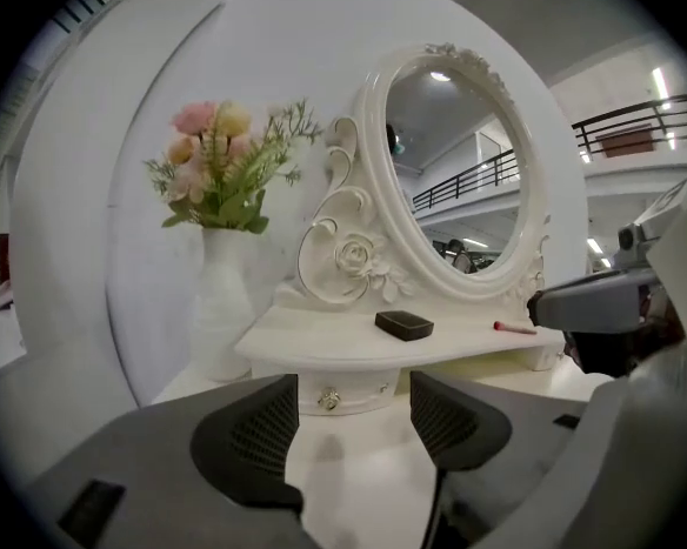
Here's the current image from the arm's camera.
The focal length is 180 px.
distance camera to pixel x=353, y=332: 22 cm.
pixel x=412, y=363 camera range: 17 cm.
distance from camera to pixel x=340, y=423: 17 cm.
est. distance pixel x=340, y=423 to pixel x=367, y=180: 34 cm.
